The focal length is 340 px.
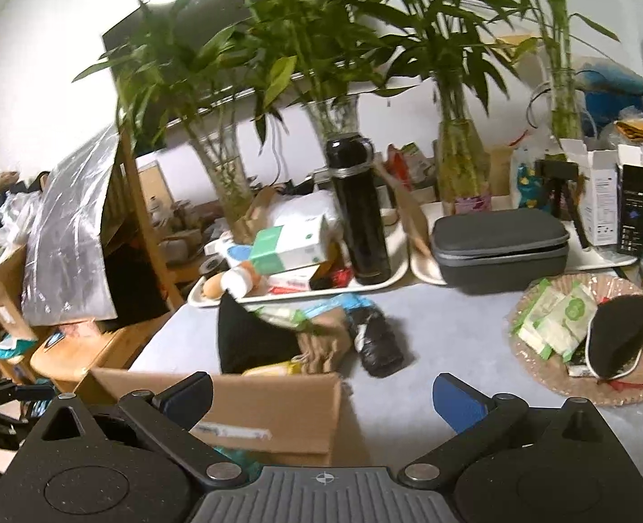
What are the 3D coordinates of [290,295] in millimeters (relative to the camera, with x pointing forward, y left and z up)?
(558, 52, -55)

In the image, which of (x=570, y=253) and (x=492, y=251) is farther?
(x=570, y=253)

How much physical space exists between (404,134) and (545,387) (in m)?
0.94

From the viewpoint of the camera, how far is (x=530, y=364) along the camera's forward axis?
0.31 m

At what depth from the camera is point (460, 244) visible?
1.442ft

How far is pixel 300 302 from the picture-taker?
54.8 cm

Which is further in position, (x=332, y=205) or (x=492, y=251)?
(x=332, y=205)

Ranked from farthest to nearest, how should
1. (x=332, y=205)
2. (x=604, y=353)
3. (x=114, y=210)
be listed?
1. (x=114, y=210)
2. (x=332, y=205)
3. (x=604, y=353)

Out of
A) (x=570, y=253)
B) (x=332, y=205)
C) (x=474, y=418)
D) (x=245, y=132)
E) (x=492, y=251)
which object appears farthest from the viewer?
(x=245, y=132)

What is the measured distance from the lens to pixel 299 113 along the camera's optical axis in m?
1.10

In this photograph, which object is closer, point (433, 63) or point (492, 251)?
point (492, 251)

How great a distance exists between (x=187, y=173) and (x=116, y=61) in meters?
0.84

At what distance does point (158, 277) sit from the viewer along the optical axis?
34.32 inches

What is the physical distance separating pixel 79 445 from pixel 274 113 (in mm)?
699

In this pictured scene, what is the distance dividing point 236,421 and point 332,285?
351mm

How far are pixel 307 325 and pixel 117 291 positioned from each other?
0.58 meters

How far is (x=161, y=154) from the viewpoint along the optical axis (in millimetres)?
1293

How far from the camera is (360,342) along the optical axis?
1.328 ft

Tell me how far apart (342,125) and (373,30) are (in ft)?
0.61

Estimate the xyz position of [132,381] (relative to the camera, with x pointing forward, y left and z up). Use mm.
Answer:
(243, 163, -98)

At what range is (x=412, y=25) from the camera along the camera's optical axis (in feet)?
1.67

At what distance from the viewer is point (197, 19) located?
0.92 meters

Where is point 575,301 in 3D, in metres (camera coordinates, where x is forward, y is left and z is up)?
(0.324, -0.309, -0.040)
